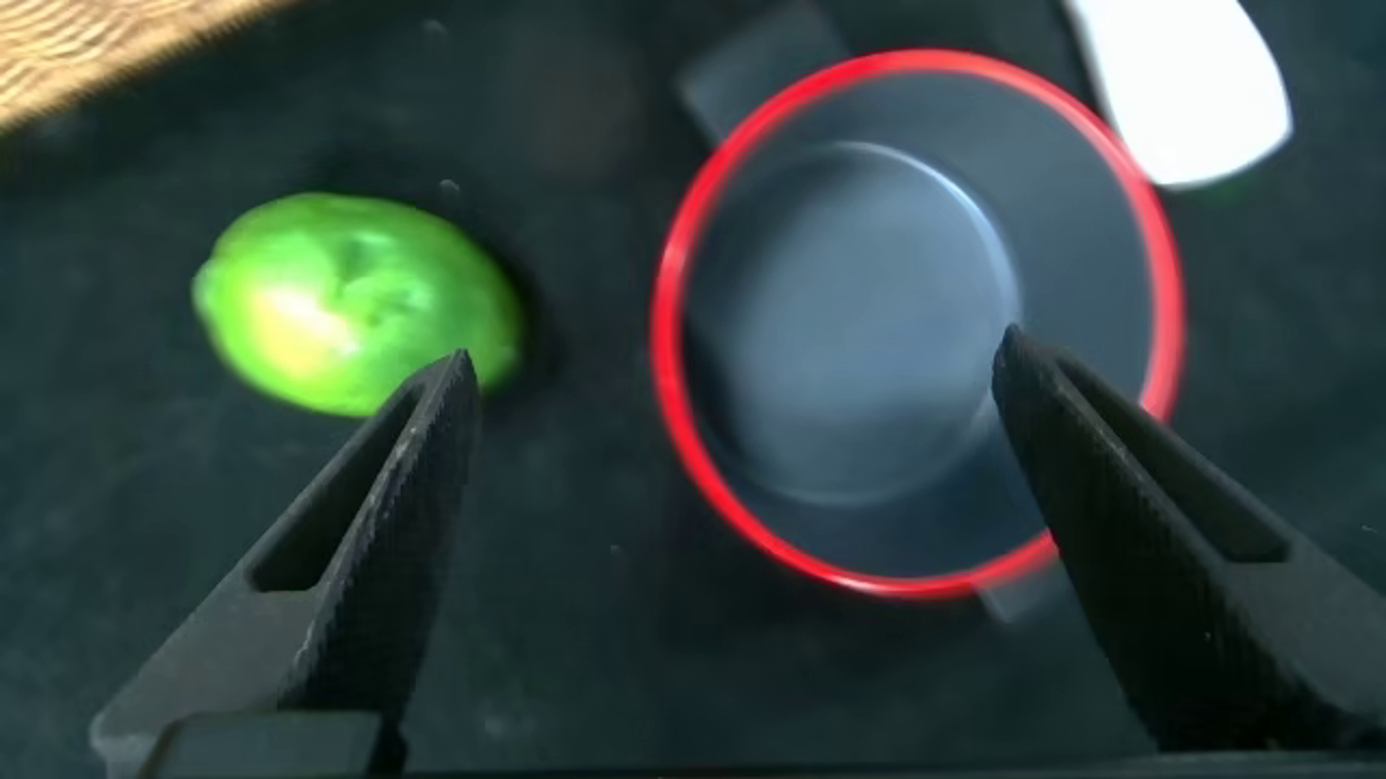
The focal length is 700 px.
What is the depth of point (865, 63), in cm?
18.0
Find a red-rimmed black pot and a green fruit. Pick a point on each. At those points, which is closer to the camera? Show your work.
Red-rimmed black pot: pixel (921, 208), depth ≈ 25.2 cm
Green fruit: pixel (343, 284), depth ≈ 17.9 cm
Comparison: 17.9 < 25.2
Answer: green fruit
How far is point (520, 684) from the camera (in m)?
0.25
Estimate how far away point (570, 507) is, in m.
0.25
